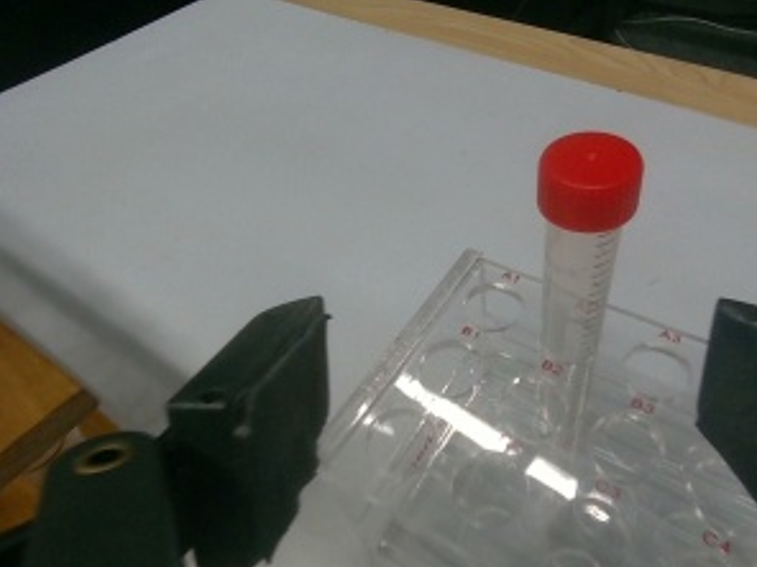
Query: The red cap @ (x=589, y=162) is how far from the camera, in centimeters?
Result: From the viewpoint of this photo, the red cap @ (x=589, y=162) is 11.0 centimeters away.
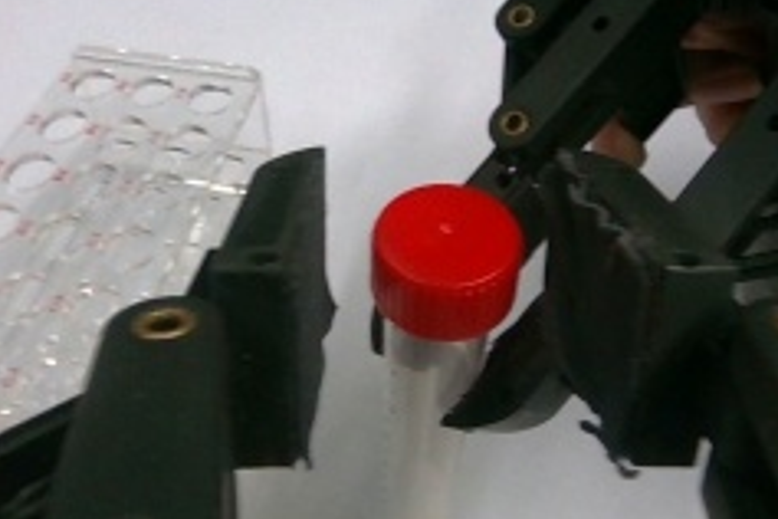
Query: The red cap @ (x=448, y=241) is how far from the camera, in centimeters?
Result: From the viewpoint of this photo, the red cap @ (x=448, y=241) is 9.7 centimeters away.
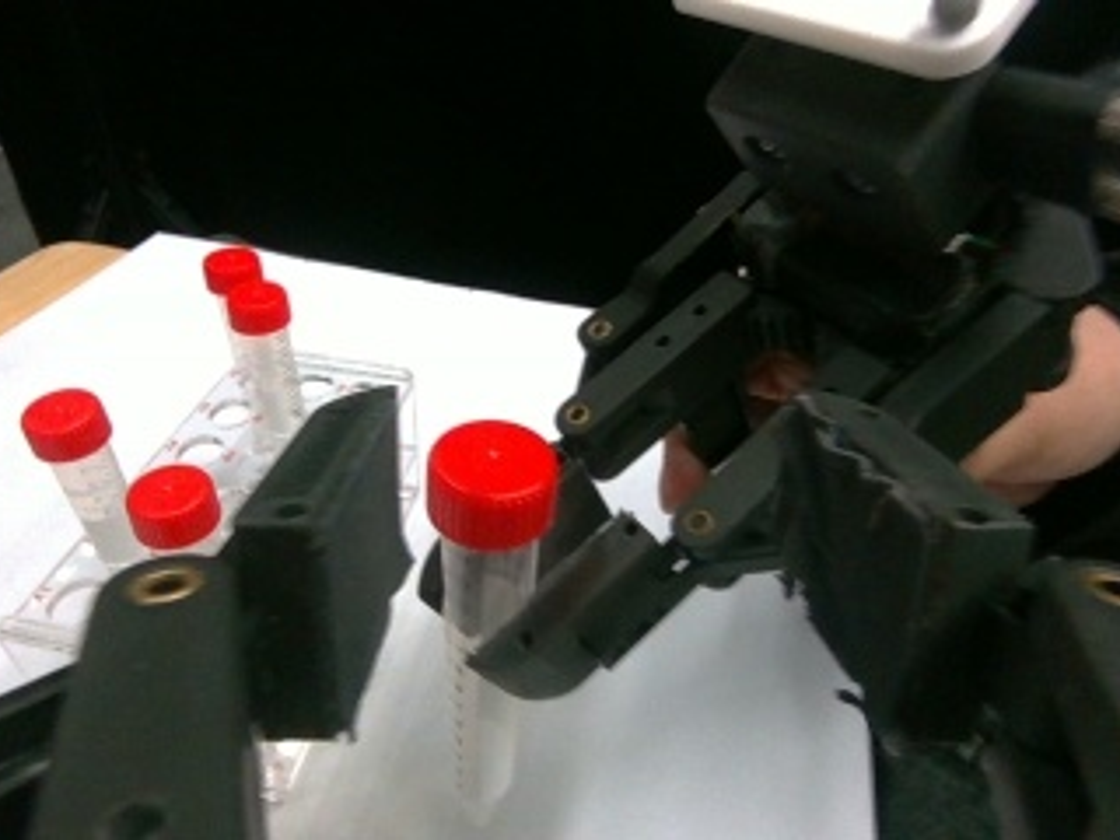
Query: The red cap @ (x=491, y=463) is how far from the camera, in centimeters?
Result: From the viewpoint of this photo, the red cap @ (x=491, y=463) is 12.3 centimeters away.
